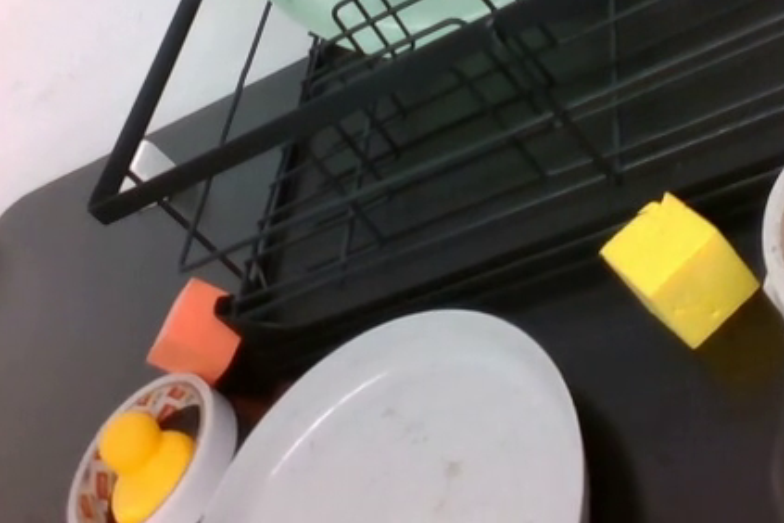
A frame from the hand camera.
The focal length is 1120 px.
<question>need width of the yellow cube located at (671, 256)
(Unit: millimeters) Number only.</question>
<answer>50</answer>
